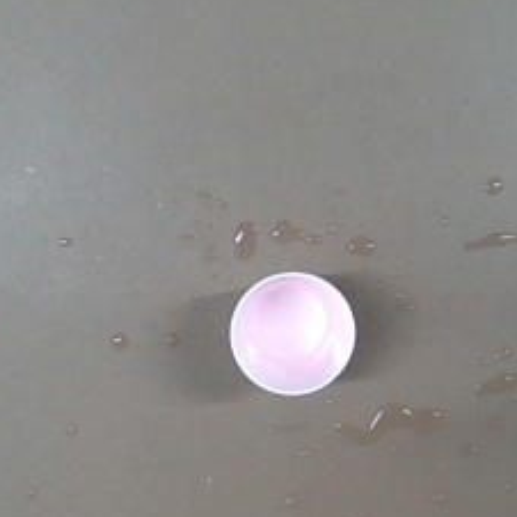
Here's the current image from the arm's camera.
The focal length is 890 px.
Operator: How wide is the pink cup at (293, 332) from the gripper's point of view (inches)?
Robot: 3.1
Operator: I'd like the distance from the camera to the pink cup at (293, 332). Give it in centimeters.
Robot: 56.4
